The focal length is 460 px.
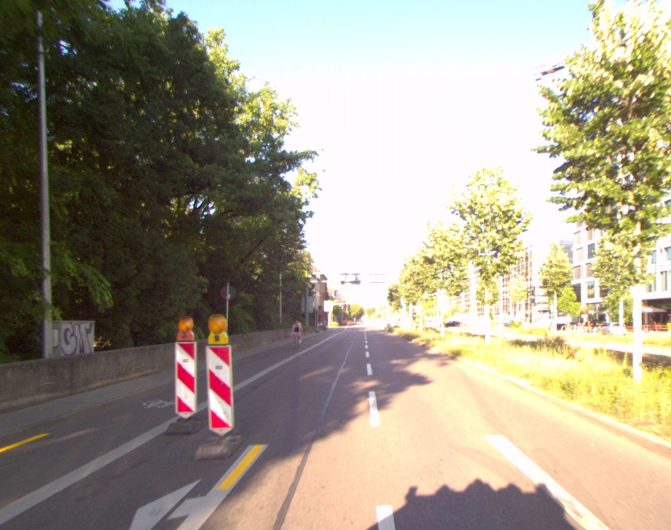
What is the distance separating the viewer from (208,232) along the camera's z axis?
1958cm

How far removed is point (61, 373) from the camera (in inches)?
367

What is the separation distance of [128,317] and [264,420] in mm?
8131

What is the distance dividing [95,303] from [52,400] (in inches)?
113

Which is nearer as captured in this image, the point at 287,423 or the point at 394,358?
the point at 287,423

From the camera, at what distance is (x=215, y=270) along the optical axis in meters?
23.4

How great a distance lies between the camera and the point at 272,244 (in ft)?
106

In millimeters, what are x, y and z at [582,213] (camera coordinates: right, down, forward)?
(4351, -901, 7791)

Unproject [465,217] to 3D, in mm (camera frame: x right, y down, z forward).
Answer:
(4951, -1734, 17122)

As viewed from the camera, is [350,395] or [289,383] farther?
[289,383]

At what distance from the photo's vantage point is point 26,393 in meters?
8.37

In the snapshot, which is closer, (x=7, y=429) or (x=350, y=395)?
(x=7, y=429)

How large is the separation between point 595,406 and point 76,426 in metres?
8.53

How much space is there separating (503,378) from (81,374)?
366 inches

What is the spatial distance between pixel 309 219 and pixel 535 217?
14.2m

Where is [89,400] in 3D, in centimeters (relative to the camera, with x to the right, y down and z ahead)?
(-502, 284, 982)

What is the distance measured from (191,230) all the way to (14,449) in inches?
516

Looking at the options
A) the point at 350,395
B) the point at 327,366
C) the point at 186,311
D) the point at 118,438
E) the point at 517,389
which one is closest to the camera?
the point at 118,438

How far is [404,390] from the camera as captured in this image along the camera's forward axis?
399 inches

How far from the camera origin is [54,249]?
10939mm

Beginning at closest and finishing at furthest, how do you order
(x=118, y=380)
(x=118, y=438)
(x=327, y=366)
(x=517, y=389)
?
1. (x=118, y=438)
2. (x=517, y=389)
3. (x=118, y=380)
4. (x=327, y=366)

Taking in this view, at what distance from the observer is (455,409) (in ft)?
25.8

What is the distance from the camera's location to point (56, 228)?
37.8 ft
